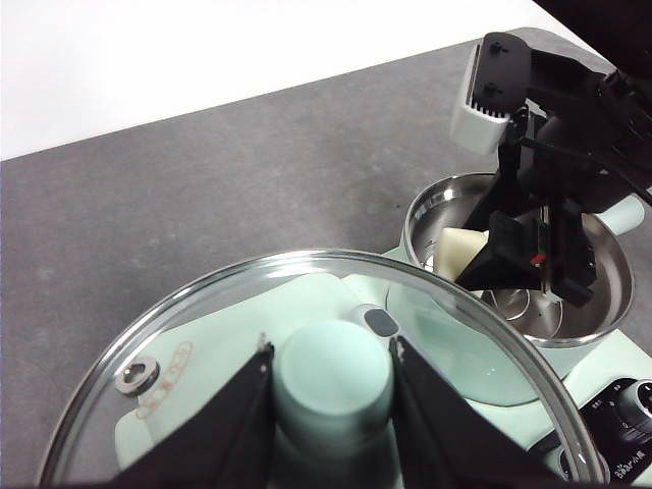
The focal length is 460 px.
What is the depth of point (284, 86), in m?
0.706
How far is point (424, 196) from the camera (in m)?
0.352
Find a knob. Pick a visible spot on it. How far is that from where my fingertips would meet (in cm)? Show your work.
Where the fingertips would meet: at (337, 356), depth ≈ 12.3 cm
Knob: at (635, 401), depth ≈ 32.5 cm
Forward = object depth - fingertip depth = 32.5 - 12.3 = 20.2 cm
Right of the fingertips ≈ 21.1 cm
Down from the fingertips ≈ 8.1 cm
Total distance = sqrt(forward^2 + right^2 + down^2) = sqrt(20.2^2 + 21.1^2 + 8.1^2) = 30.3 cm
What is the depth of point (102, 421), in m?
0.171
